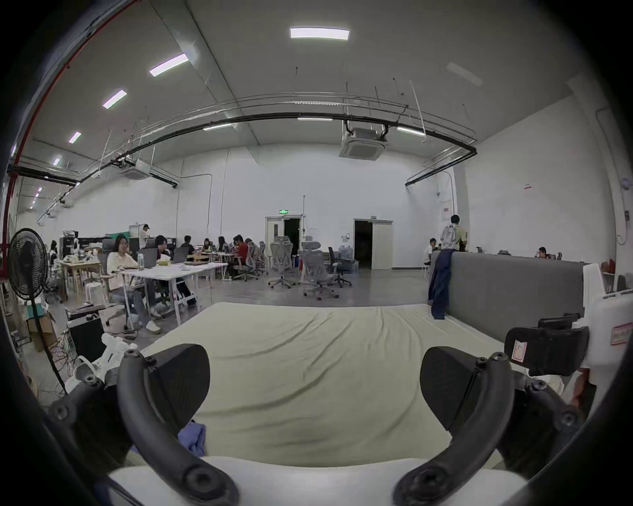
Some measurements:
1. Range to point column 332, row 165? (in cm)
About 725.4 centimeters.
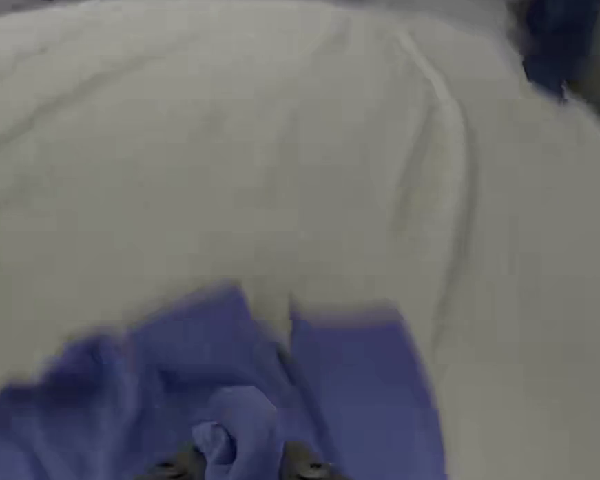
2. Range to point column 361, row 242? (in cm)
About 30.7 centimeters.
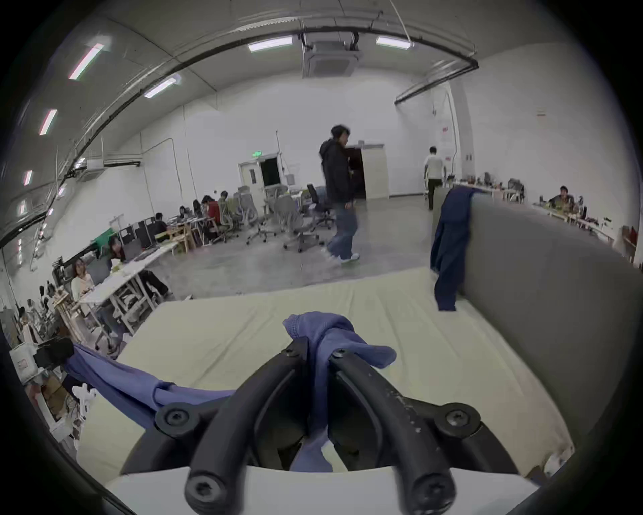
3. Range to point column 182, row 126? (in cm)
About 480.7 centimeters.
